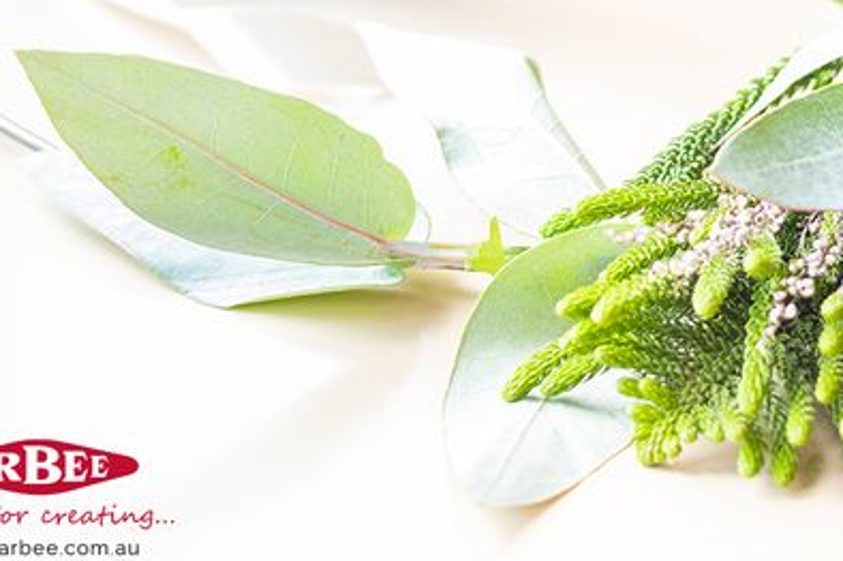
The green leaf located at (x=225, y=159) length? Reply in plain English. 0.120m or so.
Range to the green leaf located at (x=225, y=159)? Reply in plain English. The depth is 0.790m.
